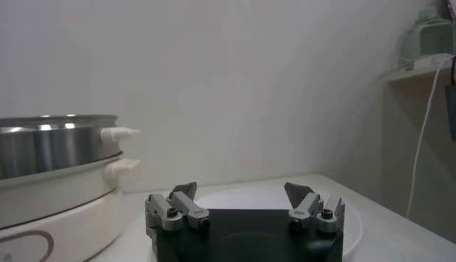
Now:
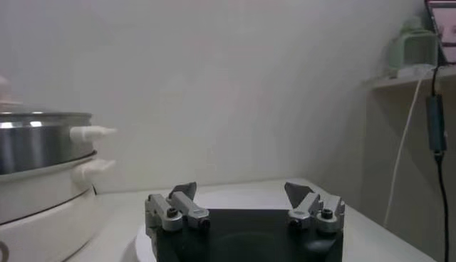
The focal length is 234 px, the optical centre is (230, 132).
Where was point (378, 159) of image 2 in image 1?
[397, 153]
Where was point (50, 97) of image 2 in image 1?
[74, 104]
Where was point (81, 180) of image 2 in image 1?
[111, 177]
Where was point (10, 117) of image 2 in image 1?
[48, 120]
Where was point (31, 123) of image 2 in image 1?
[66, 125]
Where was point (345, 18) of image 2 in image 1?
[357, 12]
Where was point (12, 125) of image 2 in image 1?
[50, 127]
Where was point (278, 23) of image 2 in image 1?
[290, 21]
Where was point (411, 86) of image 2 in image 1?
[429, 76]
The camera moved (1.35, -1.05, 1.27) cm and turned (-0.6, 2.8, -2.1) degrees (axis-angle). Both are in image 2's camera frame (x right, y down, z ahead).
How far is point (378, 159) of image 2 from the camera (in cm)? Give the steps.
Match in image 1: (397, 153)
Lens distortion: small
Without the rotation = (397, 153) rotated by (0.6, -2.8, 2.1) degrees = (379, 156)
Shift in y = 156 - 159 = -3 px, too small to triangulate
Depth ≈ 76.8 cm
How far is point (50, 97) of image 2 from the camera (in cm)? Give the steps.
Match in image 1: (74, 104)
Lens distortion: small
Without the rotation = (74, 104) rotated by (0.6, -2.8, 2.1) degrees = (58, 94)
Shift in x = 58 - 50 = 8 px, too small to triangulate
Depth ≈ 63.0 cm
